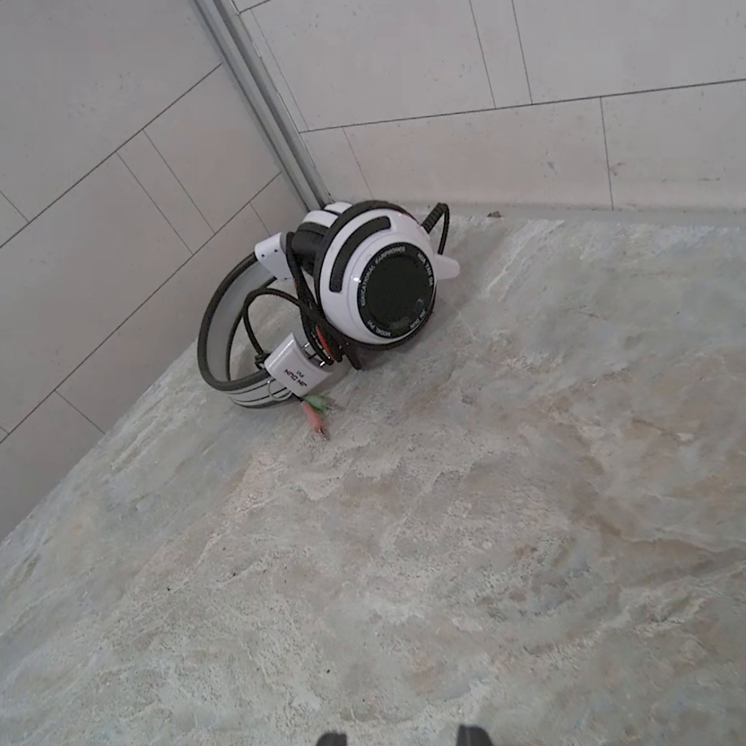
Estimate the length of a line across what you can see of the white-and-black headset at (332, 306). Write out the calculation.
Physical size ≈ 11.5 cm
Opposite edges: (289, 232), (359, 350)
Size in pixels = √((359 − 289)² + (350 − 232)²) = 137 px
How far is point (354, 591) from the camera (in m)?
0.332
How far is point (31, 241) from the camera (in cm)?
54.4
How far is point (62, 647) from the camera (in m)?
0.411
